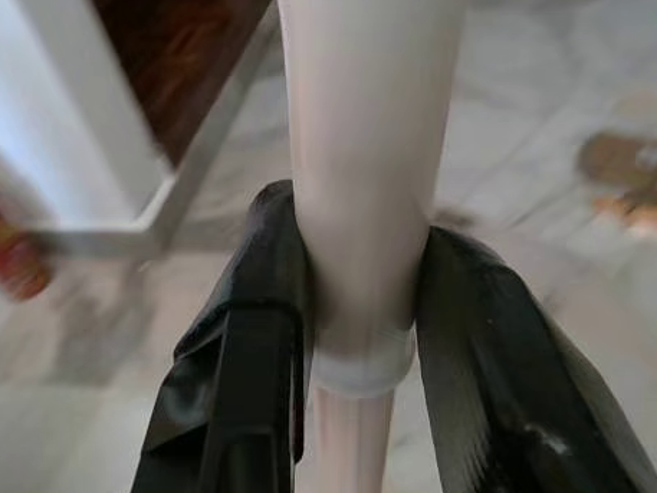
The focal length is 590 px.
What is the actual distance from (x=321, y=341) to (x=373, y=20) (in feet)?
0.184

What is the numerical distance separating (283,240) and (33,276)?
1.196 m

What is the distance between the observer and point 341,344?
9.9 cm

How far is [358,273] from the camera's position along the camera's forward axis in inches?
3.34

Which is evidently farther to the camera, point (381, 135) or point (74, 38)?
point (74, 38)

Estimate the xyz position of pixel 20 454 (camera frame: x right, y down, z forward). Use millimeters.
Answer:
(-486, 329, 913)

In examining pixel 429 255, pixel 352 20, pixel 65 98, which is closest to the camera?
pixel 352 20

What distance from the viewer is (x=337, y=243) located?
0.267ft

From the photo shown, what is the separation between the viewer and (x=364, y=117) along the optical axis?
6.7 cm

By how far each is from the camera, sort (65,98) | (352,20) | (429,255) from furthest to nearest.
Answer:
1. (65,98)
2. (429,255)
3. (352,20)

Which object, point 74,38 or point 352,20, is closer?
point 352,20

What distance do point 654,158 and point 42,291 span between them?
1228mm

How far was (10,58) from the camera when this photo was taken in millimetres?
865

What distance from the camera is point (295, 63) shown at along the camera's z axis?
66mm

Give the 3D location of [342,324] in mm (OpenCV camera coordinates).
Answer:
(2, 13, 94)

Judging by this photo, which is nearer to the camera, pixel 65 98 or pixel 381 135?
pixel 381 135

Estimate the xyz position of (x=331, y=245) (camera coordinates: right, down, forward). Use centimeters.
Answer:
(0.0, 0.0, 8.2)

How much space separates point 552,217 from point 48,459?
0.945m

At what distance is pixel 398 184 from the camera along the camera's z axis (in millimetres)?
75

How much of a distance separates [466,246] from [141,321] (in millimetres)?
1047

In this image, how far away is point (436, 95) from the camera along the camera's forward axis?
7.0 cm

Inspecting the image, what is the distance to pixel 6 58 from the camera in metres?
0.866
